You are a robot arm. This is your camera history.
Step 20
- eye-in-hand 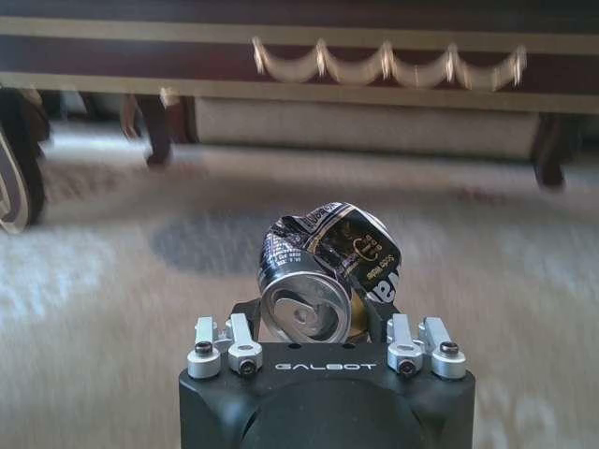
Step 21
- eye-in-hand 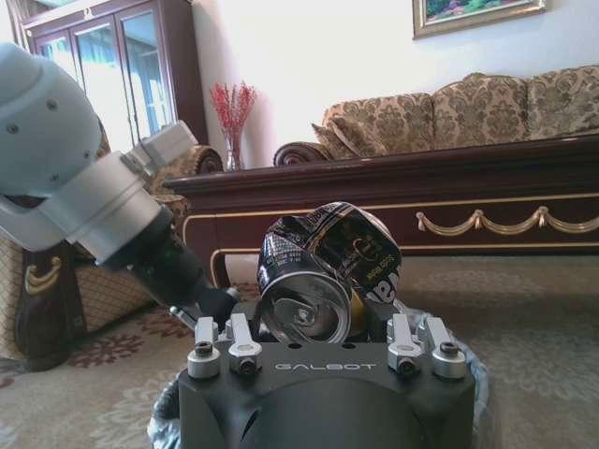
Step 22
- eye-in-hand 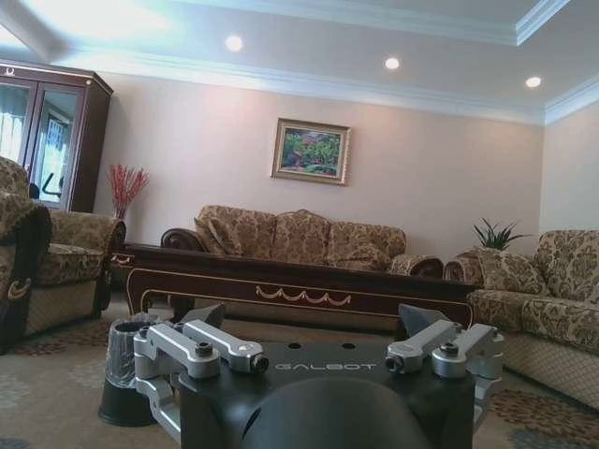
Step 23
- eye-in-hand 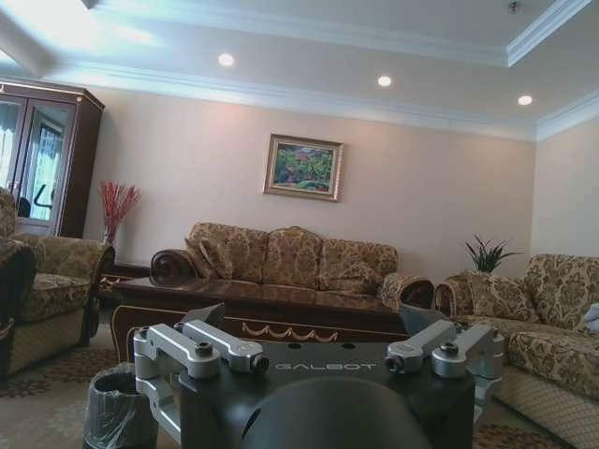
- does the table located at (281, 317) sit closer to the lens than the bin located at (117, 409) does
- No.
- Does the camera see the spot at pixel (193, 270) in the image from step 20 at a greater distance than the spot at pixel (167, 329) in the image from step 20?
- Yes.
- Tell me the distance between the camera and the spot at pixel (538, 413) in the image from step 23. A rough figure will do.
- About 69 inches.
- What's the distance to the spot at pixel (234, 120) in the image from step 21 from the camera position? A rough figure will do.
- About 118 inches.
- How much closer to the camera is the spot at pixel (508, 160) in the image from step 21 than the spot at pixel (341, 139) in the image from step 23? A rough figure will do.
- 129 inches.
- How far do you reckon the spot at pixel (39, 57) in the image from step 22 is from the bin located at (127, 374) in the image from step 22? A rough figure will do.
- About 160 inches.
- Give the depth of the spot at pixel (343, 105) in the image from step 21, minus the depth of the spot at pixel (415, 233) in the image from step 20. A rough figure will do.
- 65 inches.
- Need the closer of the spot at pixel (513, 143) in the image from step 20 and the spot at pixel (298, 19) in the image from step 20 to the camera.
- The spot at pixel (298, 19) in the image from step 20.
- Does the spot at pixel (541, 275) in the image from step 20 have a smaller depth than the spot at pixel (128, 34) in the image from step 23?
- Yes.
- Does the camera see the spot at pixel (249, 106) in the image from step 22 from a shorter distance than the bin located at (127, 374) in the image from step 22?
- No.
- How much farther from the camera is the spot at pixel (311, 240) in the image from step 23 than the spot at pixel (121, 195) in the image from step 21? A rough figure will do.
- 130 inches.
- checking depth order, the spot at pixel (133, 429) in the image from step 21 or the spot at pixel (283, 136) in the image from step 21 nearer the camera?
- The spot at pixel (133, 429) in the image from step 21.
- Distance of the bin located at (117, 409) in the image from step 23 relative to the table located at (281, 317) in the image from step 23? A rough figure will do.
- About 32 inches.
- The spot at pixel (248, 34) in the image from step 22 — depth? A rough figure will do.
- About 131 inches.
